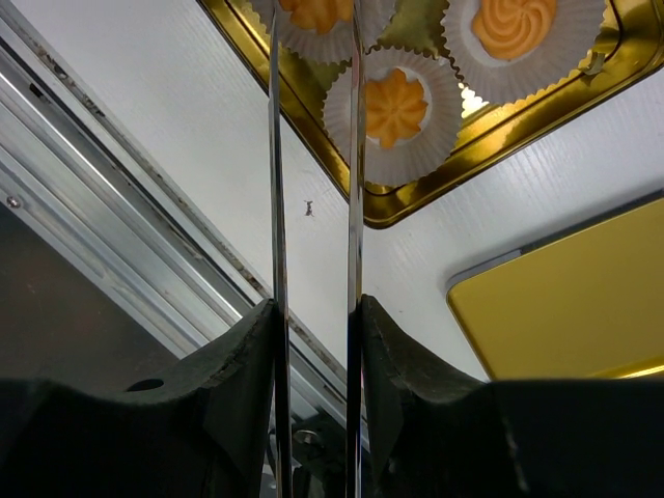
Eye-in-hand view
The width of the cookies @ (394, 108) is 36 mm.
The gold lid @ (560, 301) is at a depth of 317 mm.
